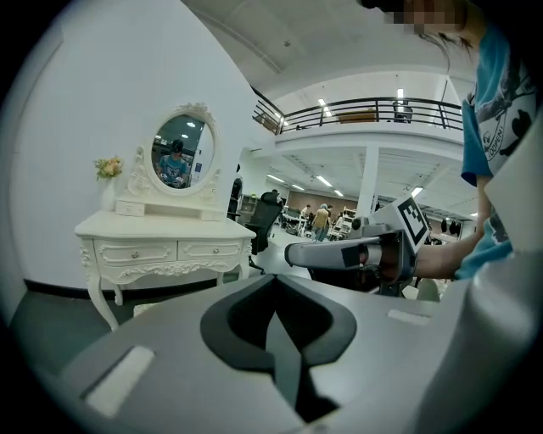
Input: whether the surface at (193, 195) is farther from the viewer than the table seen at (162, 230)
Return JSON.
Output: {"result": true}
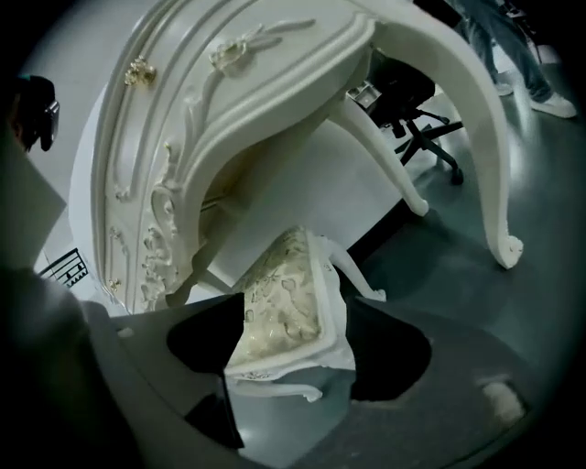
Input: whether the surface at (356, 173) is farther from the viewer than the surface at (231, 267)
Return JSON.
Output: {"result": false}
